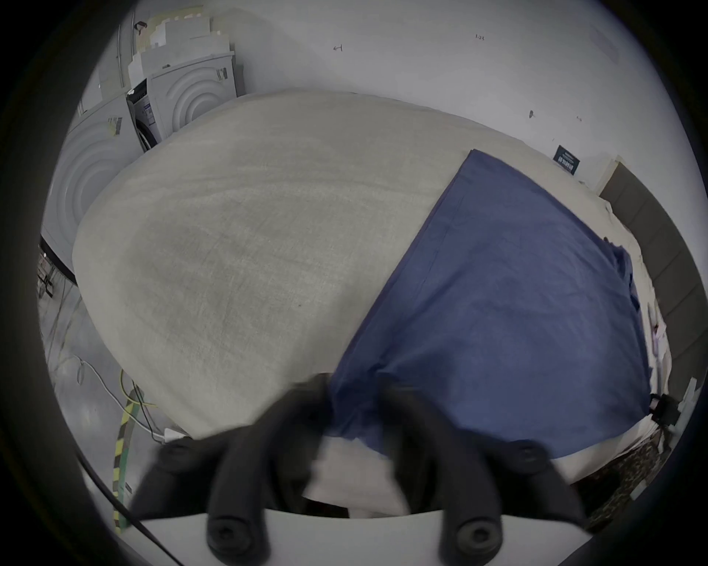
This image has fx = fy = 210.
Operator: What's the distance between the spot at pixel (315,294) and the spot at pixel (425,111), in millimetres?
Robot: 796 mm
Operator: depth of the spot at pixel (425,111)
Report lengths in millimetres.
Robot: 552 mm
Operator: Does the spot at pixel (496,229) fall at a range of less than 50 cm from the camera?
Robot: yes
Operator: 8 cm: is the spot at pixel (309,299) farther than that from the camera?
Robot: yes
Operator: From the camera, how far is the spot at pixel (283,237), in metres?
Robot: 0.176 m
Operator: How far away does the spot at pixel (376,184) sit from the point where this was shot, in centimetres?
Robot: 22.7 cm
